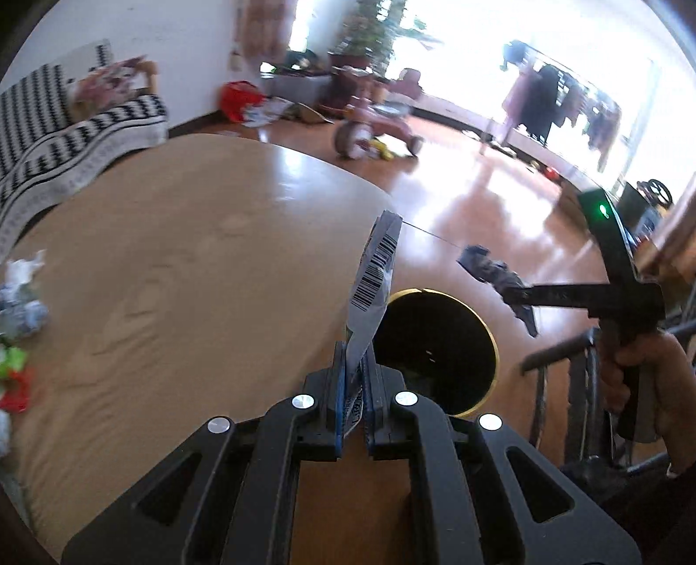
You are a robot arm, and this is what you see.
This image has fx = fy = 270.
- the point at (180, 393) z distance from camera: 15 cm.
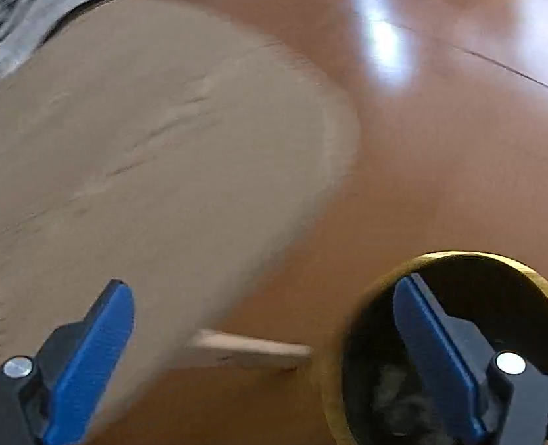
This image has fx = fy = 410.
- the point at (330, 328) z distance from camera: 63 cm.
